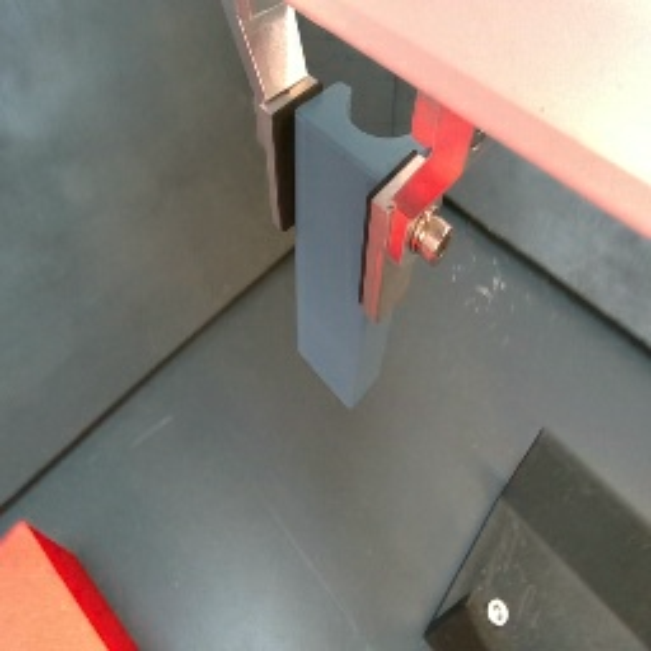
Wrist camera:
Question: Which is the more faraway one, the surface at (375,461) or the surface at (397,314)?
Answer: the surface at (397,314)

Question: i need the depth for the surface at (336,621)
Answer: approximately 21 cm

Question: Tell me the distance from the camera to the surface at (52,575).
Answer: approximately 18 cm

Question: Find out if the surface at (306,253) is farther than 39 cm from the camera
True or false?
Answer: false

Question: Please compare the surface at (280,260) and the surface at (113,596) and say which is nearer to the camera.
Answer: the surface at (113,596)

Question: The surface at (113,596) from the surface at (375,461), distance?
Answer: approximately 16 cm

